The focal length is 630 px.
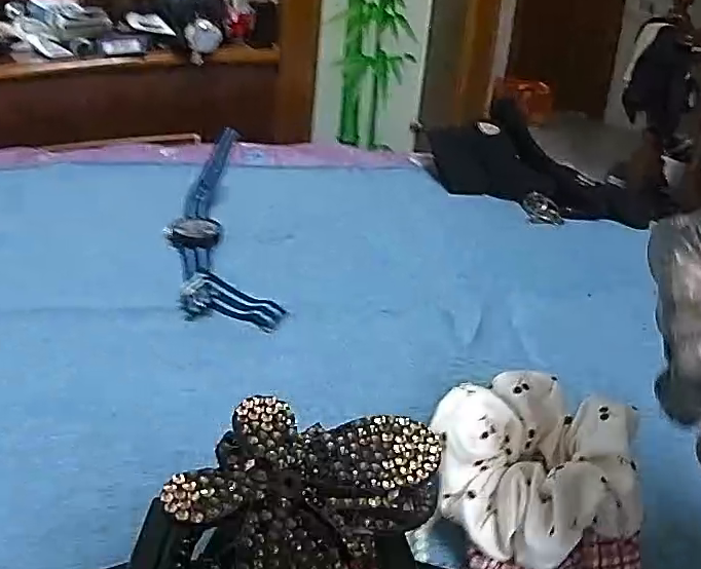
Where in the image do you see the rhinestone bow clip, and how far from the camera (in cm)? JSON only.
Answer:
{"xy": [310, 489], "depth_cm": 10.2}

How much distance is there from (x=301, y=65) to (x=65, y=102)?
31.0 centimetres

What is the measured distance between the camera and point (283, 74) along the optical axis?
0.804 metres

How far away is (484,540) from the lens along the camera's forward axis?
0.226 m

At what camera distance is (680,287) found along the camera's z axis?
0.483ft

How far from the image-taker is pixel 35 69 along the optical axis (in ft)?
2.207

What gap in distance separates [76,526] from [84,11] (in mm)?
721

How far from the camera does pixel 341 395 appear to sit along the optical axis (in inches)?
13.30

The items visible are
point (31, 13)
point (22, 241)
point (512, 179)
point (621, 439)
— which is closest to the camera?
point (621, 439)

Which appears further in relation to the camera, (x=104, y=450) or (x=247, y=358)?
(x=247, y=358)

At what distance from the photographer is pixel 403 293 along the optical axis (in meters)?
0.444

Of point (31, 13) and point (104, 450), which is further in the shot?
point (31, 13)

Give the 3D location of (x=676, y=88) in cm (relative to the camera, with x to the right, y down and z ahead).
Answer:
(153.9, -94.0, 258.7)

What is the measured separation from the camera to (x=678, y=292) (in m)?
0.147

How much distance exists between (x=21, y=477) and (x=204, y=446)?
0.089 metres

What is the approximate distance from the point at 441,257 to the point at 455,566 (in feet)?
0.975

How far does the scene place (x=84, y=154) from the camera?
2.032 feet

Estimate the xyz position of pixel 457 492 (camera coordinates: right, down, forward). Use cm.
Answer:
(4.4, 8.1, 23.7)
